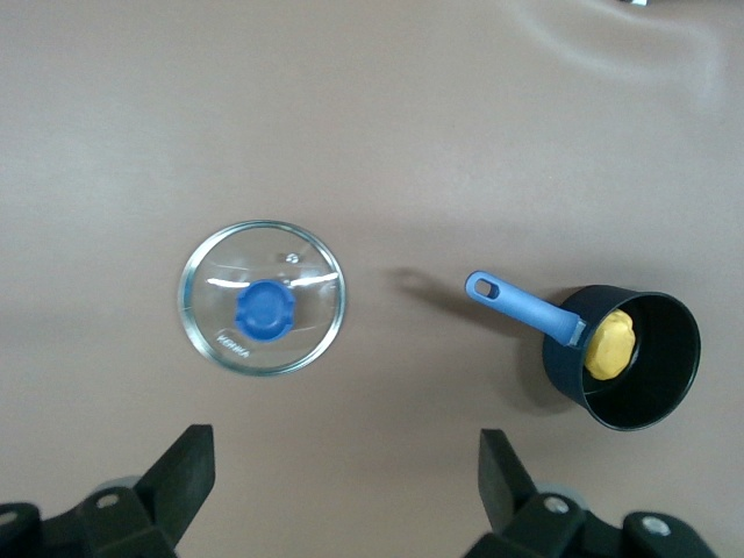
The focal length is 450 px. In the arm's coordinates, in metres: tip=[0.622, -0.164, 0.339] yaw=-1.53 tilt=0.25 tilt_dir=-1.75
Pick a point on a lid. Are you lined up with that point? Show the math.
Lid: pixel (262, 291)
Where the gripper would land: (294, 306)
Error right in the image ≈ -0.030 m
Error up in the image ≈ 0.017 m
Image right, in the arm's axes = (cos(yaw), sin(yaw)) = (cos(-1.53), sin(-1.53)) = (0.041, -0.999)
Image up, in the arm's axes = (-sin(yaw), cos(yaw)) = (0.999, 0.041)
Move = error right · image right + error up · image up = -0.030 · (0.041, -0.999) + 0.017 · (0.999, 0.041) = (0.016, 0.031) m
New position = tip + move = (0.622, -0.164) + (0.016, 0.031) = (0.638, -0.133) m
Distance to move = √(0.016² + 0.031²) = 0.035 m
Lined up (within 0.02 m)? 0.035 ≥ 0.02, so no
